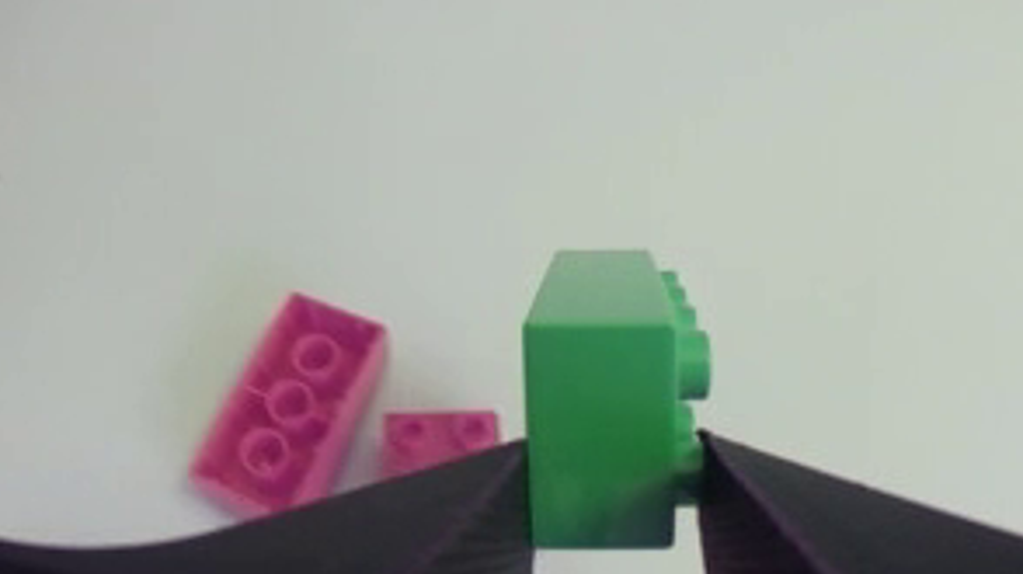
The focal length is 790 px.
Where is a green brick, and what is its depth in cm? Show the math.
Location: (610, 339)
Opposite edges: (527, 400), (683, 400)
Span in the image = 683 − 527 = 156 px
True span ≈ 2.2 cm
Depth = focal length × true span ÷ span in the image = 790 × 2.2 ÷ 156 = 11.1 cm
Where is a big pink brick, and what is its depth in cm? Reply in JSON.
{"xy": [269, 457], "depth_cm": 18.7}
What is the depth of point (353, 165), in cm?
27.6
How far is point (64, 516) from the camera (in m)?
0.175
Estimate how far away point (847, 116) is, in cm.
34.9
